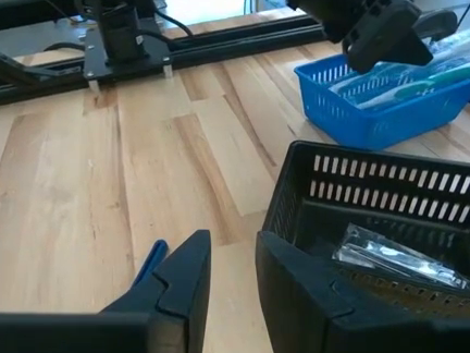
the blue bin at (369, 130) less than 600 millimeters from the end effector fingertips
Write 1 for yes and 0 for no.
1
